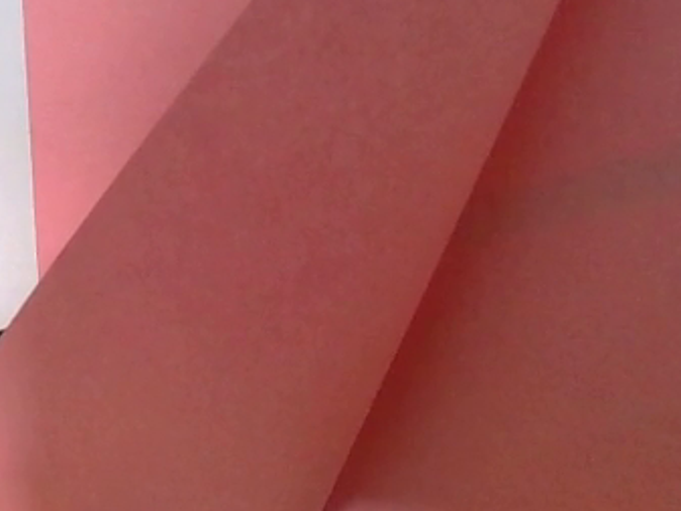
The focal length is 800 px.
| spatial distance the spot at (516, 461) to the spot at (116, 382) (cm) | 4.3 |
| spatial distance the spot at (595, 411) to the spot at (273, 326) (cm) | 3.2 |
| spatial distance the spot at (69, 269) to the spot at (110, 301) (cm) | 0.6 |
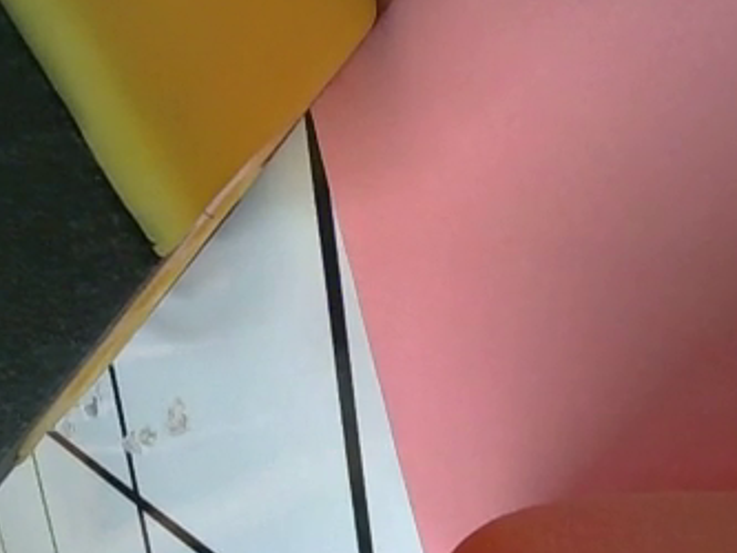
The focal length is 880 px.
| spatial distance the spot at (547, 397) to the spot at (647, 153) (cm) | 2.8 |
| spatial distance the spot at (138, 317) to the spot at (547, 355) (cm) | 4.5 |
| spatial distance the spot at (600, 34) to the spot at (293, 379) (cm) | 7.6 |
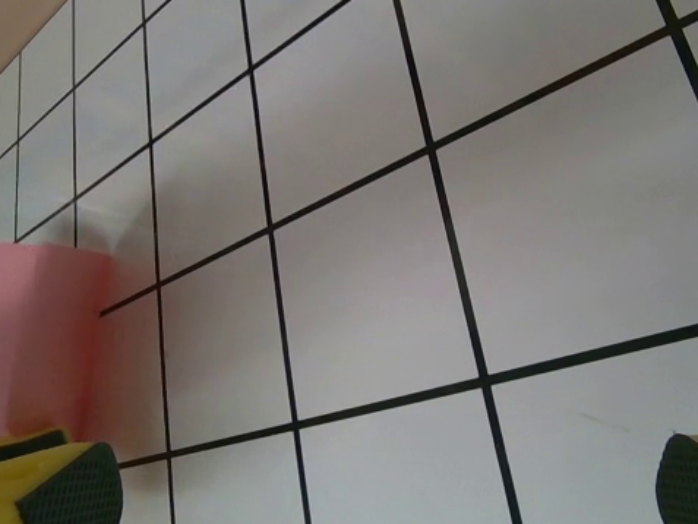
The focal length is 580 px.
| spatial distance the spot at (185, 407) to the spot at (318, 31) (cm) | 21.7 |
| spatial distance the spot at (385, 136) to the spot at (290, 294) (cm) | 8.9 |
| spatial distance the spot at (505, 185) to the spot at (562, 256) (cm) | 3.7 |
